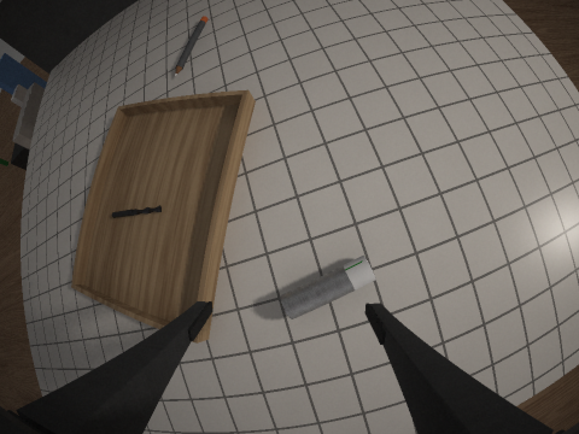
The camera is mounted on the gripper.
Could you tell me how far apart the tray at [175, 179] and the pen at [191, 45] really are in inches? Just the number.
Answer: 8
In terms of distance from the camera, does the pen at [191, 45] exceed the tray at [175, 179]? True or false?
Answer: True.
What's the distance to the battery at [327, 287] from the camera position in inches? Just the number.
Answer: 8
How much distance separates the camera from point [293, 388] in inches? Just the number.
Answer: 8
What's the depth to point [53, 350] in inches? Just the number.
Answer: 11
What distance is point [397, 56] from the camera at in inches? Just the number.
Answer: 10
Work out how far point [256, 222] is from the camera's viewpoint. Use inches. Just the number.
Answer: 9
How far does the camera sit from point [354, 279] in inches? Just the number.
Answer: 8
